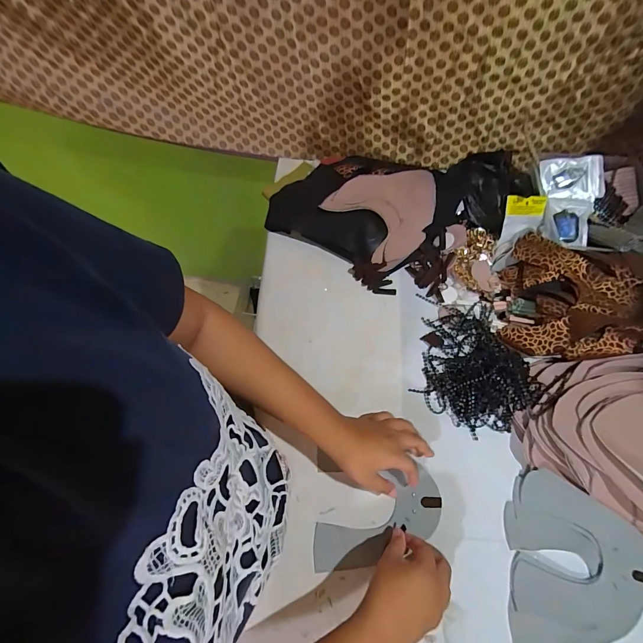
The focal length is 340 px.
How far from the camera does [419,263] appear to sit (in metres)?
0.561

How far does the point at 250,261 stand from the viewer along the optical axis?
112.4cm

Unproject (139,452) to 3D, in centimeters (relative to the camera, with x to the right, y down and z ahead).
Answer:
(-9.0, 6.5, 16.6)

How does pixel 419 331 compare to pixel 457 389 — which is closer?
pixel 457 389

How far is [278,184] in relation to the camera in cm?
59.5

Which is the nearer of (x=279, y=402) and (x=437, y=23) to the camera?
(x=279, y=402)

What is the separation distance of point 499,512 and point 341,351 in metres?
0.296

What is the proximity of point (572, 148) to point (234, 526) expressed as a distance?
846mm

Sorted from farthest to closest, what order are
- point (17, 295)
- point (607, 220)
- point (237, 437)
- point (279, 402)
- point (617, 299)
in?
point (607, 220) > point (617, 299) > point (279, 402) > point (237, 437) > point (17, 295)

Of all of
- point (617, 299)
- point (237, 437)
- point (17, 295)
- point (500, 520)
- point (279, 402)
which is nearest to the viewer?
point (17, 295)

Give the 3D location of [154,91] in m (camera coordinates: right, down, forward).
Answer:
(-0.335, -0.461, 0.674)

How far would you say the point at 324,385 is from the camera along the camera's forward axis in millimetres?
493

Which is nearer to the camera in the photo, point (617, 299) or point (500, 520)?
point (500, 520)

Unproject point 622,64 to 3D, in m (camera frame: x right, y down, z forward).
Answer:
(0.467, -0.399, 0.520)

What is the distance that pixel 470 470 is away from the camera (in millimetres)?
455

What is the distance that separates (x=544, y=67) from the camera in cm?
53.9

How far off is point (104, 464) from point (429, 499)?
410 mm

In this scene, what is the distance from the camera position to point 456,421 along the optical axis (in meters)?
0.476

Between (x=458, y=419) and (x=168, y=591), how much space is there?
0.409 m

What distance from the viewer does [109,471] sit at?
6.00 inches

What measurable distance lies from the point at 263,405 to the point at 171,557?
0.208 m

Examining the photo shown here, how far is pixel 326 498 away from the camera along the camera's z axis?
0.433m

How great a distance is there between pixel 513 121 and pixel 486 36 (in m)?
0.168
